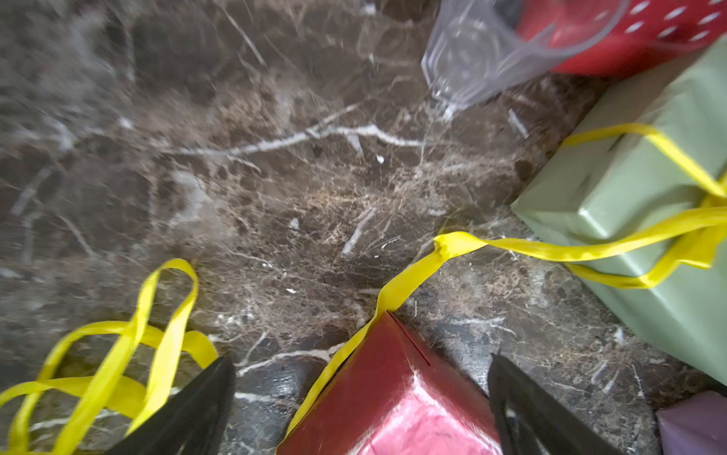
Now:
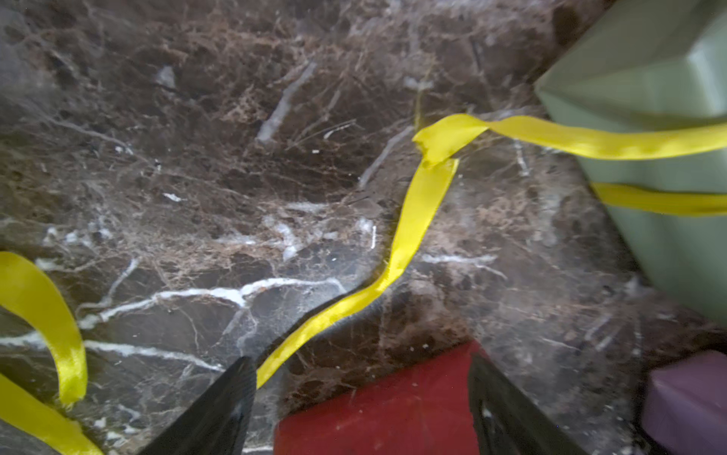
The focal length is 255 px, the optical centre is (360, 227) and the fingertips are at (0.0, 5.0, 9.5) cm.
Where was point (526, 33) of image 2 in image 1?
[500, 177]
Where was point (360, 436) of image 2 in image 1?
out of view
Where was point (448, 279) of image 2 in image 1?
[471, 337]
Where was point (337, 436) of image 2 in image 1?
out of view
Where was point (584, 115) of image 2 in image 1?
[542, 227]
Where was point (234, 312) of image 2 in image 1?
[324, 367]
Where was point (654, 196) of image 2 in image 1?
[599, 275]
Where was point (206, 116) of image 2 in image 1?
[314, 242]
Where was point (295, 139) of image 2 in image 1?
[364, 250]
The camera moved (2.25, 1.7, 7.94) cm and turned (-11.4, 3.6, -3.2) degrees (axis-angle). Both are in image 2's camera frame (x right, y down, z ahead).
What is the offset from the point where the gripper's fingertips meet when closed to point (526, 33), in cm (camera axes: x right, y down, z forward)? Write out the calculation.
Same point in image 1: (500, 177)
Lens distortion: small
With the camera's turn undone = (500, 177) rotated by (11.4, -3.6, 3.2) degrees = (491, 132)
Disparity in y = 132 - 33 = 99 px
Pixels from centre = 132 - 227 = -95 px
Depth = (focal length * move down - pixels from centre * move ahead) / disparity = (255 * 1.7 - (-95) * 7.94) / 99 = (433.5 - (-754.3)) / 99 = 1187.8 / 99 = 12.0 cm
Right of the camera: about 7.8 cm
Down from the camera: about -8.6 cm
Offset = (right, down, depth) - fingertips = (7.8, -8.6, 12.0) - (0.0, 5.0, 9.5) = (7.8, -13.6, 2.5) cm
Is that point where the fingertips would close? no
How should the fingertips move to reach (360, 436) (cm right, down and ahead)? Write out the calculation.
Same point in image 1: out of view, so can't triangulate
Depth by eye: about 13.6 cm
Right of the camera: about 0.0 cm
Down from the camera: about 10.5 cm
Offset = (right, down, depth) - fingertips = (0.0, 10.5, 13.6) - (0.0, 5.0, 9.5) = (0.0, 5.5, 4.1) cm
Is that point where the fingertips would close? no
